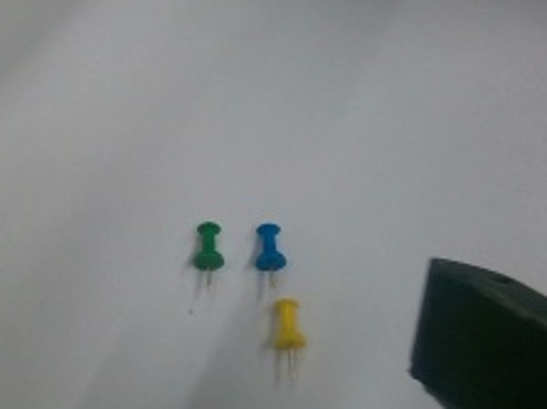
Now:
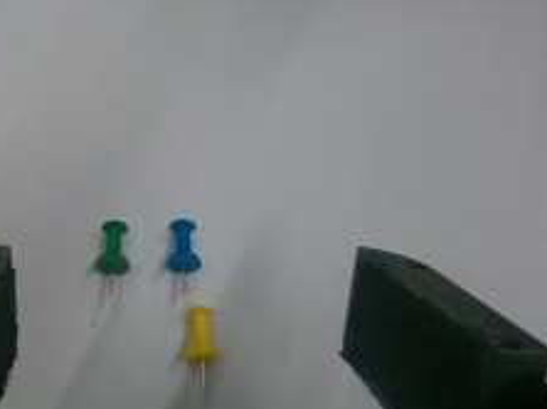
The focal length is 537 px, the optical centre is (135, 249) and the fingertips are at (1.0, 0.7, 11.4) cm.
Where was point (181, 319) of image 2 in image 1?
[268, 310]
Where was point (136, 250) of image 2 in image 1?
[228, 248]
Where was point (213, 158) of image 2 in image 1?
[293, 171]
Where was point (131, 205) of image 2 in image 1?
[222, 209]
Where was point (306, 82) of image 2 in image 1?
[374, 106]
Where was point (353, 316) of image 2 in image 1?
[425, 332]
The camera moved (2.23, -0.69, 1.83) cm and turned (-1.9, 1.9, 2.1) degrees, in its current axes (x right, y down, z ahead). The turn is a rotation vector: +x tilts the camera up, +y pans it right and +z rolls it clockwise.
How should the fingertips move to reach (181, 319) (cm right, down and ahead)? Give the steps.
Match in image 1: (268, 310)
Lens distortion: small
Without the rotation = (268, 310) rotated by (1.9, -1.9, -2.1) degrees = (251, 287)
Parallax in x = 251 - 181 = 70 px
Pixels from centre = 251 - 135 = 116 px
Depth = (focal length * move right - pixels from centre * move ahead) / parallax = (537 * 2.23 - 116 * 1.83) / 70 = (1197.51 - 212.28) / 70 = 985.23 / 70 = 14.1 cm
Right of the camera = (x - centre x) * depth / focal length = (181 - 135) * 14.1 / 537 = 1.2 cm
Down from the camera = (y - centre y) * depth / focal length = (319 - 249) * 14.1 / 537 = 1.8 cm
Offset = (right, down, depth) - fingertips = (1.2, 1.8, 14.1) - (1.0, 0.7, 11.4) = (0.2, 1.1, 2.7) cm
If I closed now, would that point be between the fingertips? no
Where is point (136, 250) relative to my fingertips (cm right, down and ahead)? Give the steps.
Match in image 1: (228, 248)
Lens distortion: small
Without the rotation = (228, 248) rotated by (1.9, -1.9, -2.1) degrees = (209, 227)
Parallax in x = 209 - 136 = 73 px
Pixels from centre = 209 - 135 = 74 px
Depth = (focal length * move right - pixels from centre * move ahead) / parallax = (537 * 2.23 - 74 * 1.83) / 73 = (1197.51 - 135.42) / 73 = 1062.09 / 73 = 14.5 cm
Right of the camera = (x - centre x) * depth / focal length = (136 - 135) * 14.5 / 537 = 0.0 cm
Down from the camera = (y - centre y) * depth / focal length = (250 - 249) * 14.5 / 537 = 0.0 cm
Offset = (right, down, depth) - fingertips = (0.0, 0.0, 14.5) - (1.0, 0.7, 11.4) = (-1.0, -0.7, 3.1) cm
If I closed now, would that point be between the fingertips? no
